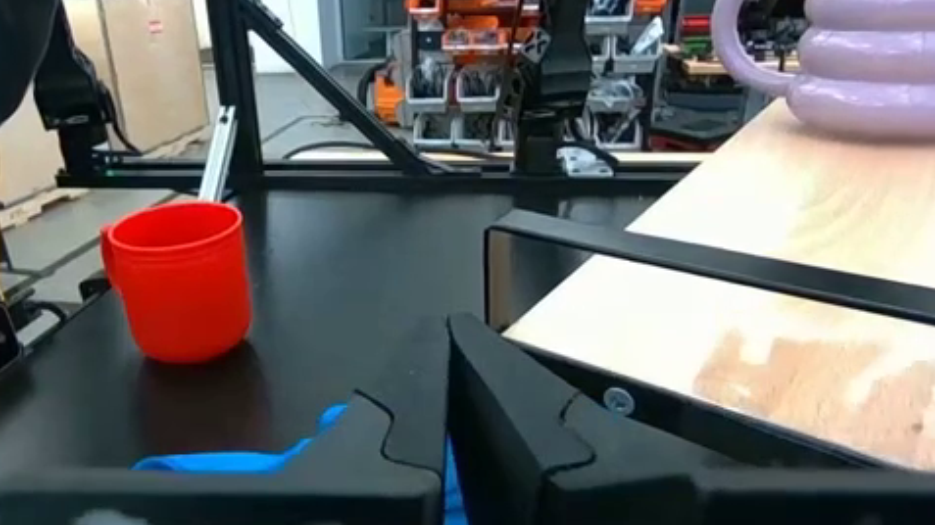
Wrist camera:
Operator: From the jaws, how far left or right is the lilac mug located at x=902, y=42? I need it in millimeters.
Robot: Maybe 239 millimeters to the right.
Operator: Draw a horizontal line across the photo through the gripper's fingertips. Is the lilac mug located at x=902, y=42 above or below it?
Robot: The lilac mug located at x=902, y=42 appears above the gripper's fingertips in the photo.
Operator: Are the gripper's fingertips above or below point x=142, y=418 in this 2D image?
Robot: The gripper's fingertips appear above point x=142, y=418 in the 2D image.
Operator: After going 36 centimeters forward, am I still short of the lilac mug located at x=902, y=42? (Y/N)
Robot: N.
